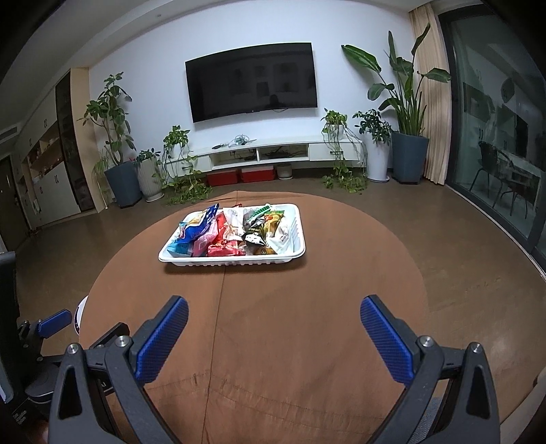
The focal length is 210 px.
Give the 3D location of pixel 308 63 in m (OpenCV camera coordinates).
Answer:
(0.339, -1.644, 1.479)

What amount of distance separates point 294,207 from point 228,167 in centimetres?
166.2

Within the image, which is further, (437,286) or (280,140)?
(280,140)

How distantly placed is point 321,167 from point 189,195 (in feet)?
4.623

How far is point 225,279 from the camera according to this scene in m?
0.338

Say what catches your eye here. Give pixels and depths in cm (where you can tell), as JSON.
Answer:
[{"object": "glass sliding door", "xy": [495, 137]}, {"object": "white plastic tray", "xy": [232, 260], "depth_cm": 35.1}, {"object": "round brown table", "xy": [290, 307], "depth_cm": 27.6}, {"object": "low white cabinet", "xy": [273, 154], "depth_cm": 197.4}, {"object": "television", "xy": [253, 80], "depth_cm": 160.0}]

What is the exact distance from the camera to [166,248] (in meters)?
0.376

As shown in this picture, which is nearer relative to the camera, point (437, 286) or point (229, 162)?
point (437, 286)

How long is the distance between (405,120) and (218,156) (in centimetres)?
188.1

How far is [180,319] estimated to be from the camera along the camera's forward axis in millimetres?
97

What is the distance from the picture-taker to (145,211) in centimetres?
183.7

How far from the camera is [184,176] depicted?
6.221 ft

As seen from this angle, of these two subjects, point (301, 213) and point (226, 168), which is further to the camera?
point (226, 168)

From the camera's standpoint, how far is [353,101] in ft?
5.502

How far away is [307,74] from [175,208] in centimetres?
178.5

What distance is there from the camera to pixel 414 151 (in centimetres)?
154.6

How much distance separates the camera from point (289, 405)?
161 mm

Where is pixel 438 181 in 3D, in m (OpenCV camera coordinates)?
(1.834, -0.606, 1.740)
